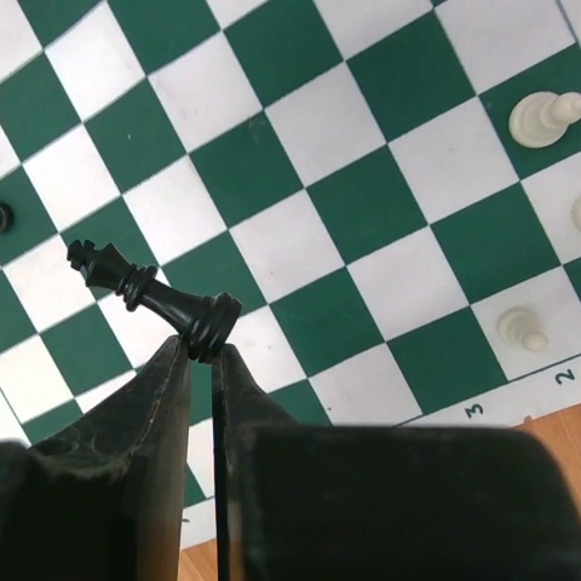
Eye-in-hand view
[INFO] the white pawn seen at (x=546, y=111) est. width: 1.9 centimetres
[INFO] estimated depth of the board seen at (x=264, y=139): 21.8 centimetres
[INFO] depth reading for the white pawn seen at (x=546, y=111): 17.9 centimetres
